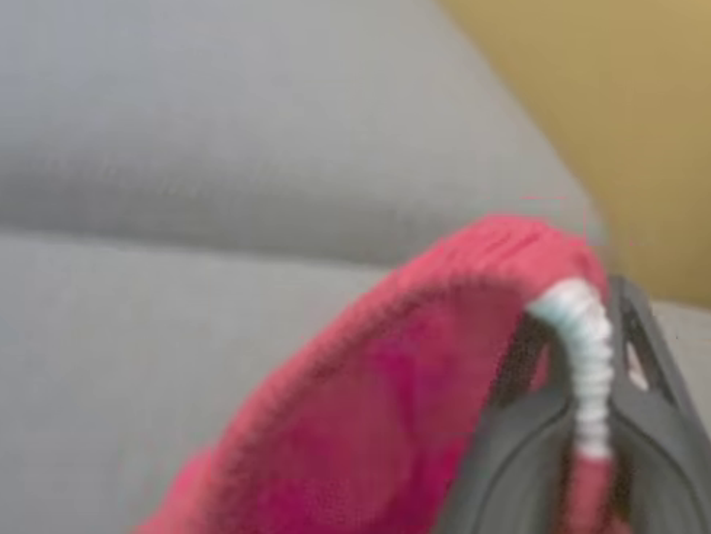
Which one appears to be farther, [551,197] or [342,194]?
[551,197]

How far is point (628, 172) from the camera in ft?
2.411

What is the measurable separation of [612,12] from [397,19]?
0.835 ft

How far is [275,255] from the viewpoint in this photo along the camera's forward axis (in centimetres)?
53.4

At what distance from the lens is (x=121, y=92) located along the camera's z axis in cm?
51.7

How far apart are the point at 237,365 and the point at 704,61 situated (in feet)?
1.915

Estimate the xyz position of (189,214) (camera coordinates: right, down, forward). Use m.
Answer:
(-0.101, -0.034, 0.507)

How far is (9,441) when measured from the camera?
25.6cm

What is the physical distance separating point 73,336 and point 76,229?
0.199m

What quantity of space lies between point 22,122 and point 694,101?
1.856 ft

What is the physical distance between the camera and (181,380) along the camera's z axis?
0.298 metres

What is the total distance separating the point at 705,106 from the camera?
65.5cm

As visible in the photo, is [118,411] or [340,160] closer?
[118,411]

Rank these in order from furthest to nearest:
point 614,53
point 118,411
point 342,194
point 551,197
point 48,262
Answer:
point 614,53, point 551,197, point 342,194, point 48,262, point 118,411

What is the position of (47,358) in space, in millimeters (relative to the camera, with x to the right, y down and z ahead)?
(-103, 32, 289)

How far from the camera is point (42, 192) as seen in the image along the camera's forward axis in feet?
1.569

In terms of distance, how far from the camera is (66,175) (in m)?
0.481

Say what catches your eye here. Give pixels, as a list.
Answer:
- garment (308, 501)
